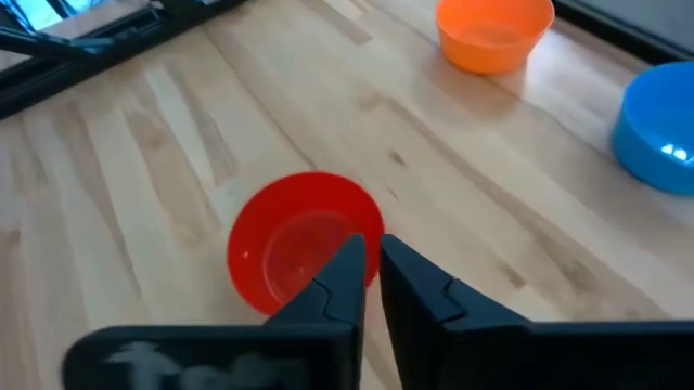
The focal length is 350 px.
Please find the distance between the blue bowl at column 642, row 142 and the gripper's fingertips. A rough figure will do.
From the fingertips, the distance to the blue bowl at column 642, row 142 comes to 28 centimeters.
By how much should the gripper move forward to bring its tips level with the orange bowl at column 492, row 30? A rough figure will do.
The along-axis distance from the fingertips to the orange bowl at column 492, row 30 works out to 36 centimeters.
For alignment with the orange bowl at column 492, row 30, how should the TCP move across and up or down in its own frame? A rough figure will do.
To center the orange bowl at column 492, row 30 on the tool axis, the gripper moves 16 centimeters to the right and 9 centimeters up.
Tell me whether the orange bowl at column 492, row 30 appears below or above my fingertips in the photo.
The orange bowl at column 492, row 30 appears above the fingertips in the photo.
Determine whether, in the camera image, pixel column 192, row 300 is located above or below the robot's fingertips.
Pixel column 192, row 300 appears below the robot's fingertips in the camera image.
